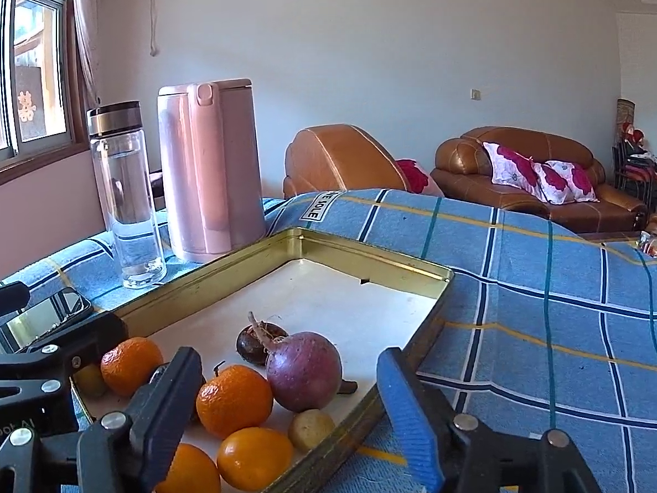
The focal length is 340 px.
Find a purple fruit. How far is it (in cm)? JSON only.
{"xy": [303, 369], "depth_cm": 18.9}
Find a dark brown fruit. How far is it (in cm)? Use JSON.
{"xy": [251, 349], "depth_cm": 24.9}
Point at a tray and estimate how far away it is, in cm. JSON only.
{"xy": [371, 299], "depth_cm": 32.3}
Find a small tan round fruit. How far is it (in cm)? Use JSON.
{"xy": [309, 426], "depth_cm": 17.3}
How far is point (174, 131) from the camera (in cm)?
36.4
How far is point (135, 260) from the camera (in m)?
0.377
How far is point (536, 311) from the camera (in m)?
0.282
